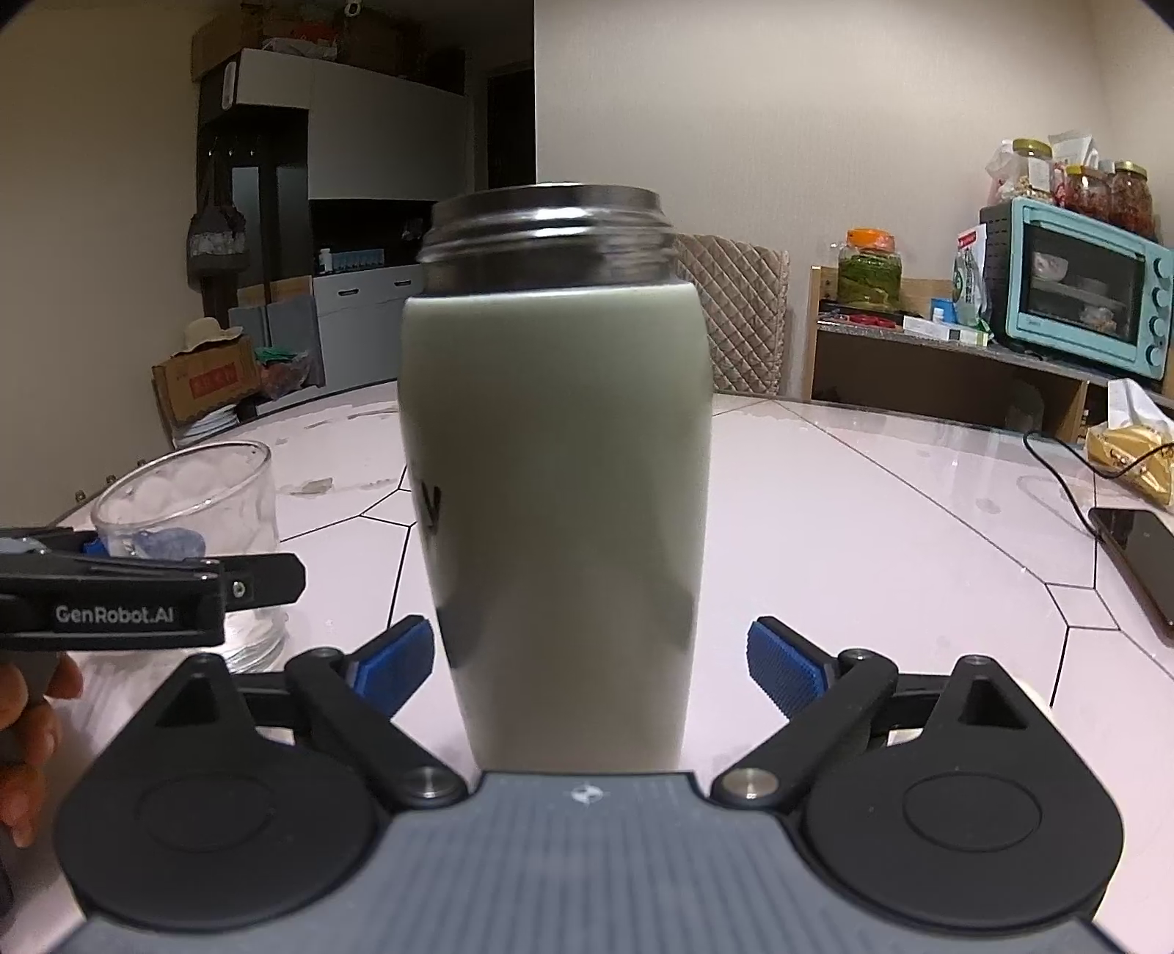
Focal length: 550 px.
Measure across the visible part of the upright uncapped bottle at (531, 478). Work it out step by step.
True size ≈ 5.7 cm
Endpoints: (411, 478), (707, 478)
Apparent size = 707 - 411 = 296 px
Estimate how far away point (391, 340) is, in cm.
253.6
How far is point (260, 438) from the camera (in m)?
0.51
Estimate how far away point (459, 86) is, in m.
2.57
